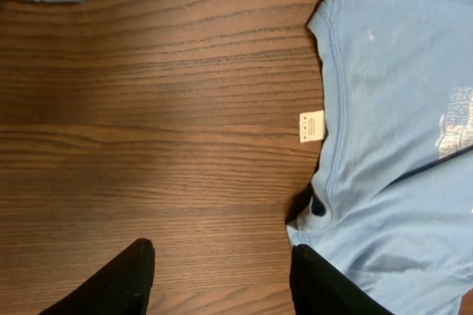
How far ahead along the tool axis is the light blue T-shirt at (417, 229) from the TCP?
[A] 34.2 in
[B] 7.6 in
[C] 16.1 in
B
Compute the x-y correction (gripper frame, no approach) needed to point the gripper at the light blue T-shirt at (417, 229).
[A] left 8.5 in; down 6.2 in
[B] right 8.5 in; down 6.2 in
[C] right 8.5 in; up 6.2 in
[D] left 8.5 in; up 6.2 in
B
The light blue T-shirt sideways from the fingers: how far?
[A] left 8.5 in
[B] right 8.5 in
B
